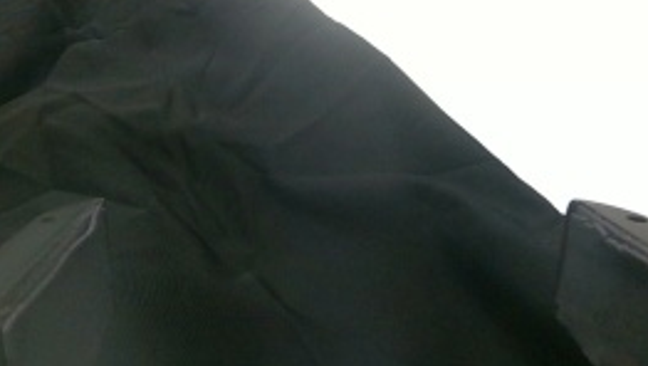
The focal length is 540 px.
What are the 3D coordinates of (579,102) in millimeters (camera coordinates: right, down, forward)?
(90, -29, 198)

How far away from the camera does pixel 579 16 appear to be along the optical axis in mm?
226

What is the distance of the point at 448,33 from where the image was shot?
225mm

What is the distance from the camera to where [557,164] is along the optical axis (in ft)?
0.598

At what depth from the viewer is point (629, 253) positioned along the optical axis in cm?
8.4

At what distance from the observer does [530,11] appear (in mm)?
230

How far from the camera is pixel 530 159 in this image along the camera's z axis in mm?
185

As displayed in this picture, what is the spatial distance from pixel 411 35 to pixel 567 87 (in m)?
0.063

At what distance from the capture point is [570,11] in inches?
8.99

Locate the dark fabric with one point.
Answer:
(231,216)

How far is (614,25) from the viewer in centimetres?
22.1

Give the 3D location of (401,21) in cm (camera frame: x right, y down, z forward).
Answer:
(3.2, -6.9, 23.2)
